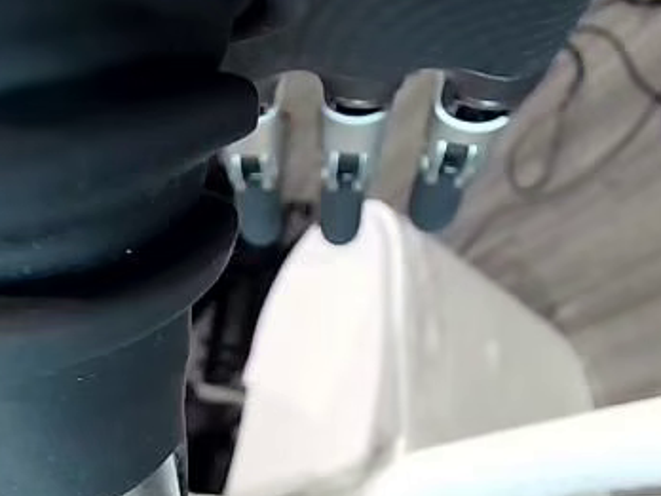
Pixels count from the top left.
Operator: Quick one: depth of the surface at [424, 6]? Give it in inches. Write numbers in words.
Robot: Three inches
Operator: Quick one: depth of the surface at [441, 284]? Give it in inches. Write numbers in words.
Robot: Twenty-six inches
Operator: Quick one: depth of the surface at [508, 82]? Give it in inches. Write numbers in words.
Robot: Four inches
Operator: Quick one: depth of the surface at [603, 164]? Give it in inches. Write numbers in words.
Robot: Thirty-seven inches
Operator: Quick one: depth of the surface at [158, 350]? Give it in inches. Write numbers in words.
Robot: Three inches
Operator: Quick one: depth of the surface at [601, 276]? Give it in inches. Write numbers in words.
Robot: Thirty-four inches
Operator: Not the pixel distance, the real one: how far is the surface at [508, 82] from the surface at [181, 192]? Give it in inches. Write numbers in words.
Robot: Three inches
